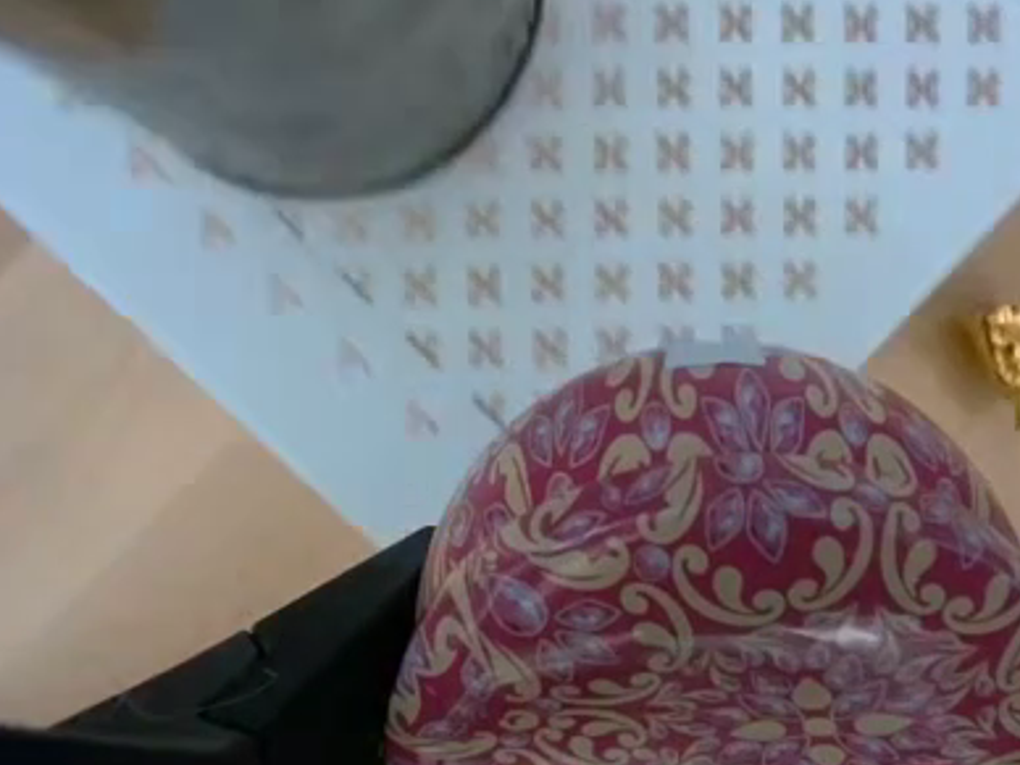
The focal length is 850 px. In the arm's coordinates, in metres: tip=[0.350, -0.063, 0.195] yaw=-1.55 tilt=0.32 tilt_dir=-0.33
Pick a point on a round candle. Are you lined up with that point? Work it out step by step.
Round candle: pixel (734, 626)
Going straight down, the gripper lands at: (701, 567)
Error right in the image ~ -0.005 m, after correcting for the viewing angle (in raw pixels, the point is right of the landing spot)
Error up in the image ~ 0.004 m
Image right, in the arm's axes = (cos(yaw), sin(yaw)) = (cos(-1.55), sin(-1.55)) = (0.021, -1.000)
Image up, in the arm's axes = (-sin(yaw), cos(yaw)) = (1.000, 0.021)
Move = error right * image right + error up * image up = -0.005 * (0.021, -1.000) + 0.004 * (1.000, 0.021) = (0.004, 0.005) m
Goal = tip + move = (0.350, -0.063) + (0.004, 0.005) = (0.354, -0.058) m
Length of the move = sqrt(0.004**2 + 0.005**2) = 0.006 m
Lined up (within 0.02 m)? 0.006 < 0.02, so yes
